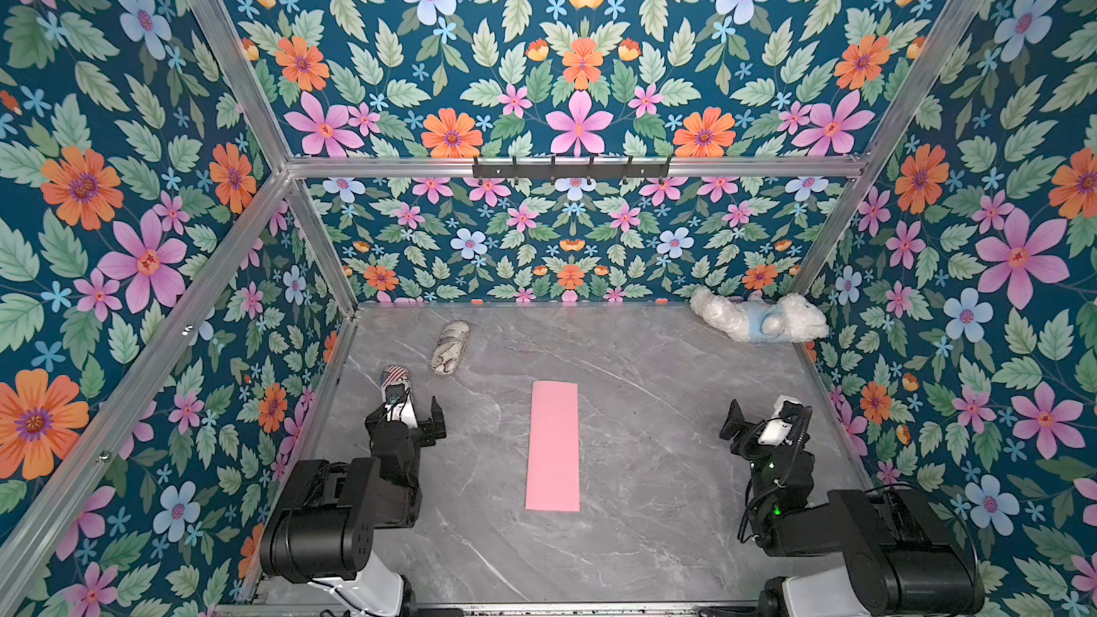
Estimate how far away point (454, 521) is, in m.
0.878
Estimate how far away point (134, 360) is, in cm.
62.4
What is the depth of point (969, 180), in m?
0.740
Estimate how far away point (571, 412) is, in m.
1.022
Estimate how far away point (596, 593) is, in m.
0.798
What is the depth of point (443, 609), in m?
0.772
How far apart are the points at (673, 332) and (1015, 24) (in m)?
0.751
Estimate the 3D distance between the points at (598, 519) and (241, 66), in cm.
102.9
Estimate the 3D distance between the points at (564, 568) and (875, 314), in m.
0.809
